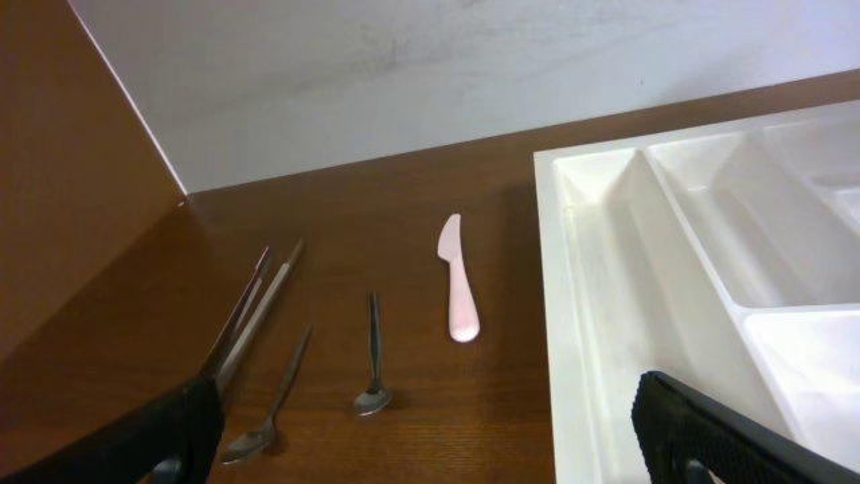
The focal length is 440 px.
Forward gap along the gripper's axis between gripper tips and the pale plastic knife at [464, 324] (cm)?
roughly 18.9 cm
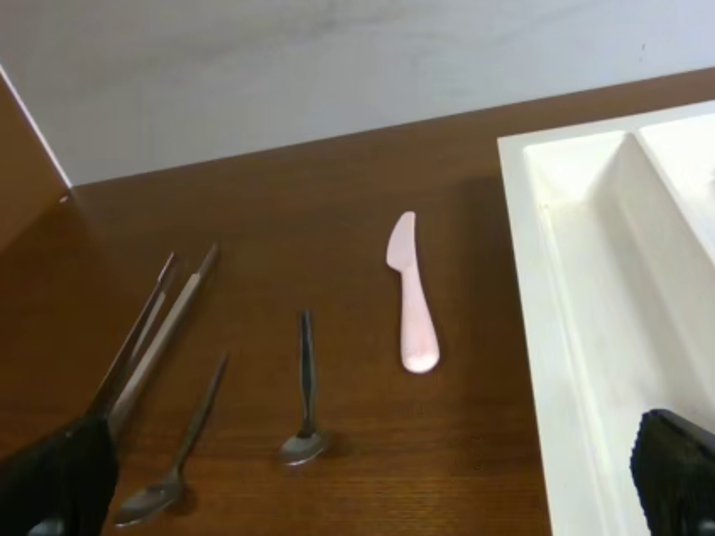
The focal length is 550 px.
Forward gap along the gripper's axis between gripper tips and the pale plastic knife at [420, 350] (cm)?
roughly 18.7 cm
